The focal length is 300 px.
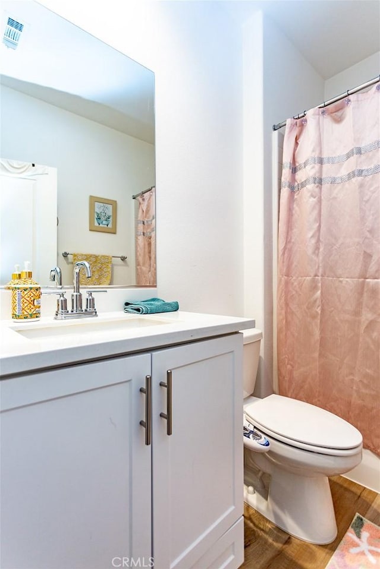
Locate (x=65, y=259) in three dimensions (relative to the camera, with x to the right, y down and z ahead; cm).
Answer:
(-46, -9, 109)

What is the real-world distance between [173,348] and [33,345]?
0.32 m

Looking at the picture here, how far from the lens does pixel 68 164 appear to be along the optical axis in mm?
1098

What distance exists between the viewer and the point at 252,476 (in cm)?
137

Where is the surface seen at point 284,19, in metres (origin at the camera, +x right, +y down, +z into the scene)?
(0.54, -1.51, 1.68)

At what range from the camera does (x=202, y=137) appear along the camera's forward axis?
152cm

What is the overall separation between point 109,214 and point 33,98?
0.45 m

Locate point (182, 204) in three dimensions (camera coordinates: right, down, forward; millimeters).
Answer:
(-34, -389, 1426)

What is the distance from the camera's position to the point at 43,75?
1.03m

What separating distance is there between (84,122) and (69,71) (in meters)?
0.18

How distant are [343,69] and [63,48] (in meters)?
1.95

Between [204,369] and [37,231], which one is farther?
[37,231]

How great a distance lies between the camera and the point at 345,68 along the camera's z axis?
206 cm

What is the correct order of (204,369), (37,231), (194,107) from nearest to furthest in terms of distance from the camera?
(204,369)
(37,231)
(194,107)

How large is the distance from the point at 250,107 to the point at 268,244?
2.62 feet

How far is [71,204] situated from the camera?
1111 millimetres

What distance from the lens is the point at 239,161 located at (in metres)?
1.74

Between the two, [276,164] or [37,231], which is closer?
[37,231]

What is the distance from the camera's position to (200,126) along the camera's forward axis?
150 centimetres

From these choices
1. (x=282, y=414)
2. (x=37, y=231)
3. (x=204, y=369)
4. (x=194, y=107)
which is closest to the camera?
(x=204, y=369)

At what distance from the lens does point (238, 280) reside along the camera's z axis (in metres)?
1.73

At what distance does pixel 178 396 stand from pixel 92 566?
369 mm
